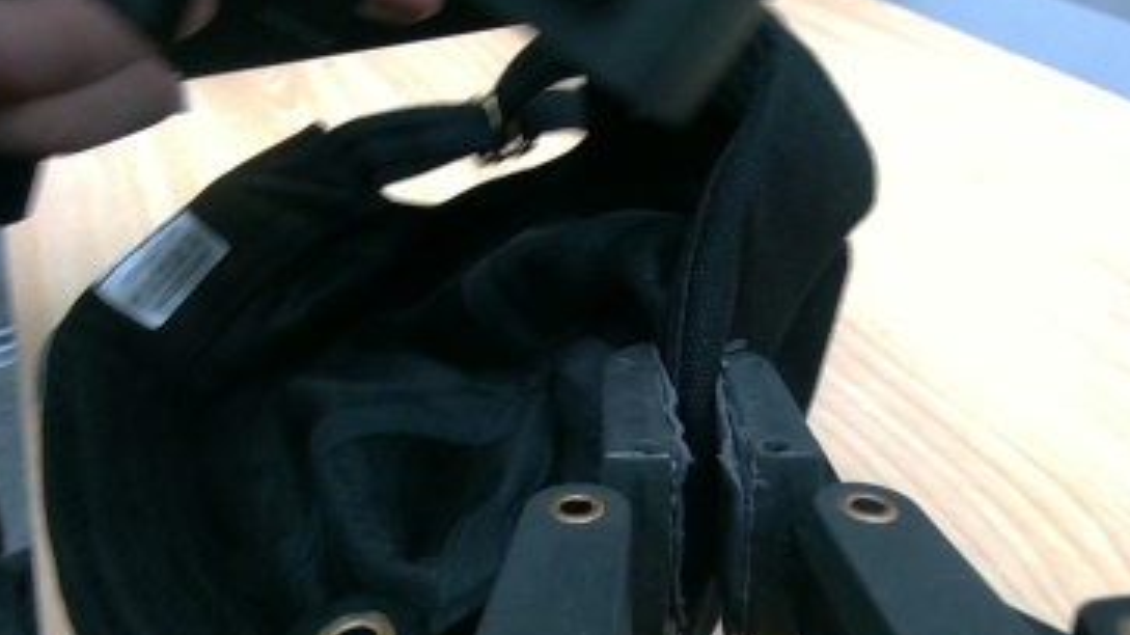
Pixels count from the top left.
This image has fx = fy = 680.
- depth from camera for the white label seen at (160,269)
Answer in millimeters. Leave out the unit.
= 179
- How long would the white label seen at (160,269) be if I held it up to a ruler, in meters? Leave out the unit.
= 0.03
